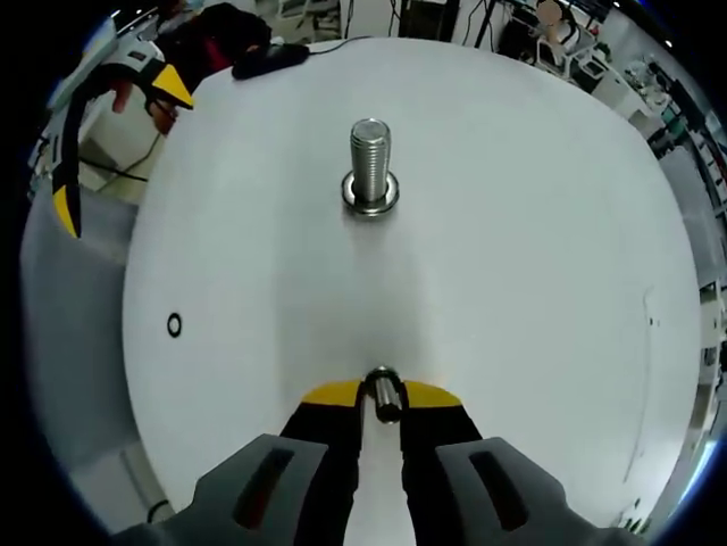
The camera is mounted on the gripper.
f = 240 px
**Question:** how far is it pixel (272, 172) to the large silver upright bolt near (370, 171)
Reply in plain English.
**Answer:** It comes to 3.9 inches.

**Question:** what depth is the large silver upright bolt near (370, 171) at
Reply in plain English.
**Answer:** Depth: 4.4 inches.

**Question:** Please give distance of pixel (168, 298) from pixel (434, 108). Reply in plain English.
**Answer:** Estimated: 11.4 inches.

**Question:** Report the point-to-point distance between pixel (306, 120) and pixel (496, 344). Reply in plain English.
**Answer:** Roughly 9.3 inches.

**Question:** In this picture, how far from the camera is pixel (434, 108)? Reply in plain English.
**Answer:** Roughly 7.3 inches from the viewpoint.

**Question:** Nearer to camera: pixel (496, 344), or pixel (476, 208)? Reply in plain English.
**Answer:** Pixel (496, 344), by the look of it.

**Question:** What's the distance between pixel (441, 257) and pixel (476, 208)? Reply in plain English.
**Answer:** Best guess: 1.9 inches.

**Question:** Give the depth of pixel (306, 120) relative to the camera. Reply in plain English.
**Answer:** It's roughly 7.0 inches from the lens.

